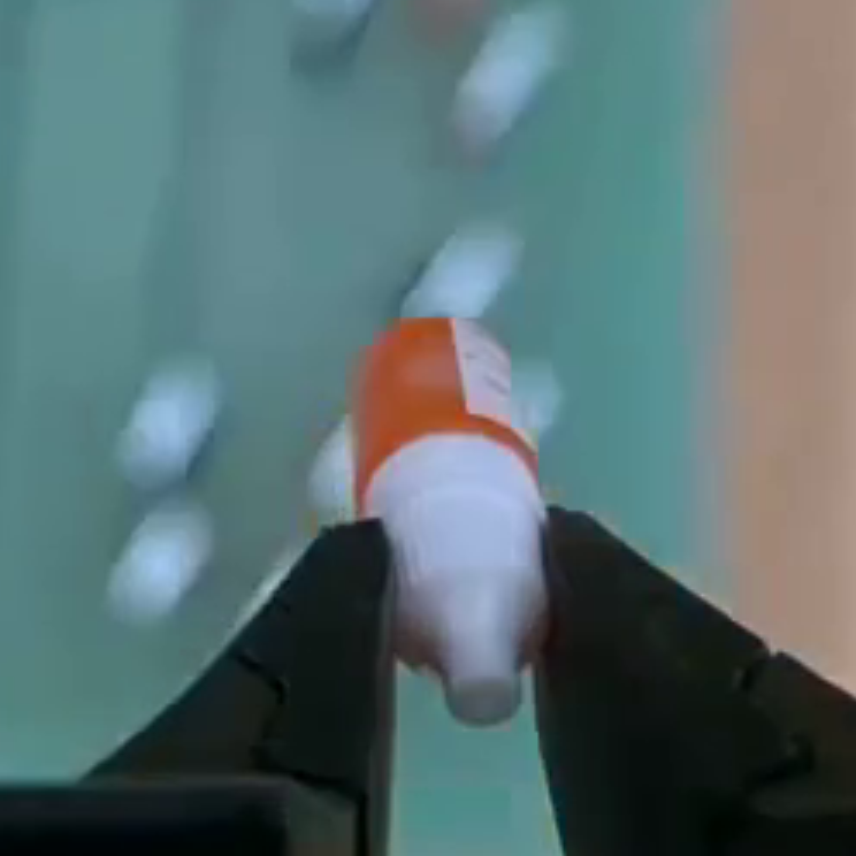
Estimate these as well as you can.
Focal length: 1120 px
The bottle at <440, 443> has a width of 0.5 inches.
